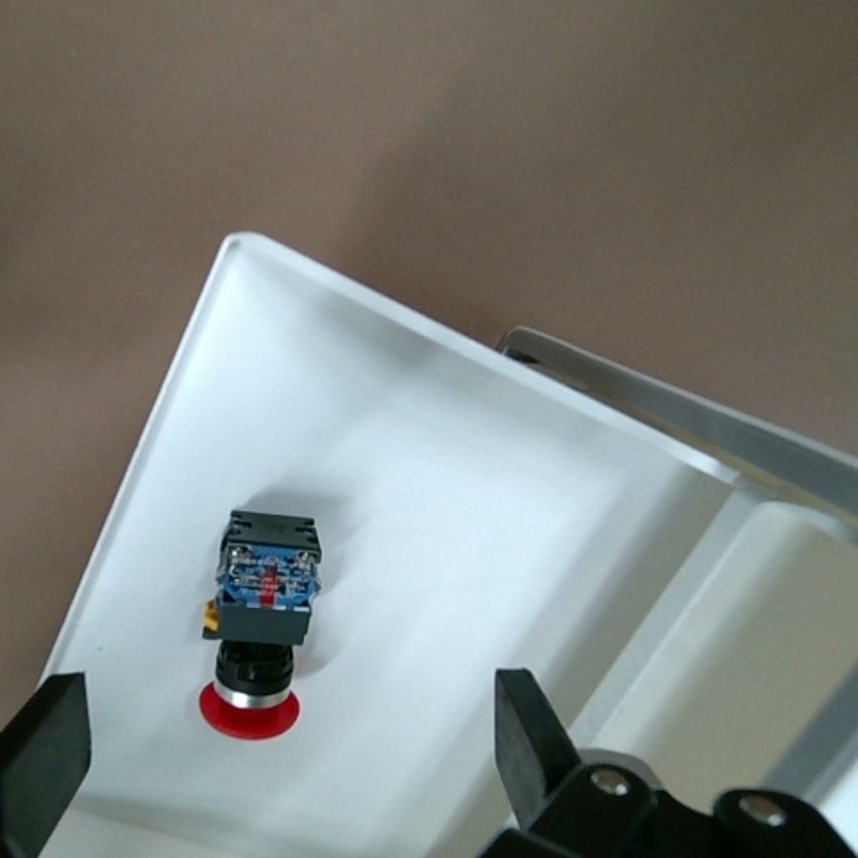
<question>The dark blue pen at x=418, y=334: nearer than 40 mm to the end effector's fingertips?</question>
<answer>I'd need a view that shows the dark blue pen, and this one doesn't.</answer>
